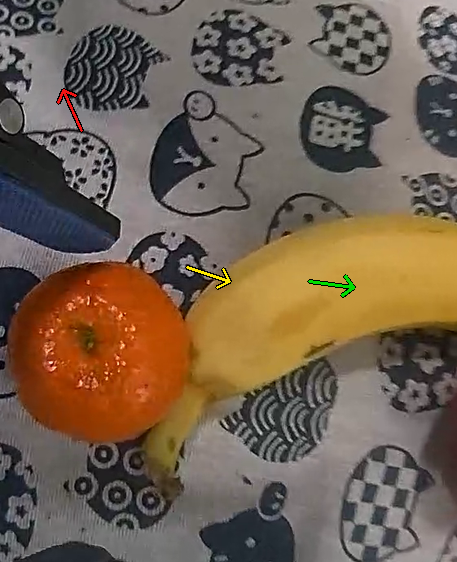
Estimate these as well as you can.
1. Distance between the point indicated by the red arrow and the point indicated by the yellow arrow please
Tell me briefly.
About 95 millimeters apart.
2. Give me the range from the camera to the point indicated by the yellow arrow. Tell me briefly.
The depth is 138 millimeters.
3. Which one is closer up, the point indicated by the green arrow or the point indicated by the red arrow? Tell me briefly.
The point indicated by the green arrow, by the look of it.
